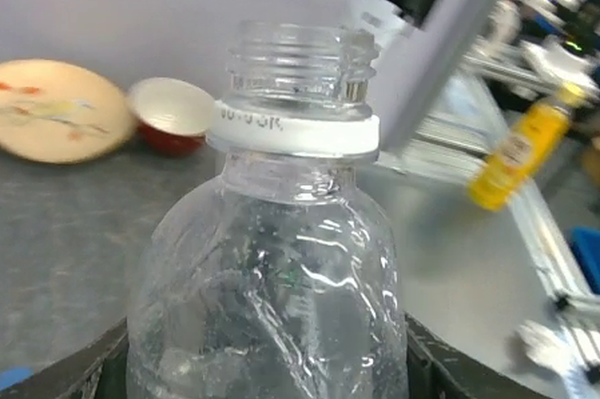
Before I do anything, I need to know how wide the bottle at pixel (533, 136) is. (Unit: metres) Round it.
0.07 metres

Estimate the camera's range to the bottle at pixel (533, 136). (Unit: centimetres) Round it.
76 centimetres

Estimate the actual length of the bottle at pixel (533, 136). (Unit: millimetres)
221 millimetres

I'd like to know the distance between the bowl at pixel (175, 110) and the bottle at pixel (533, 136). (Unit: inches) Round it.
20 inches

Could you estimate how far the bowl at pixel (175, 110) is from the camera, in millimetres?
717 millimetres

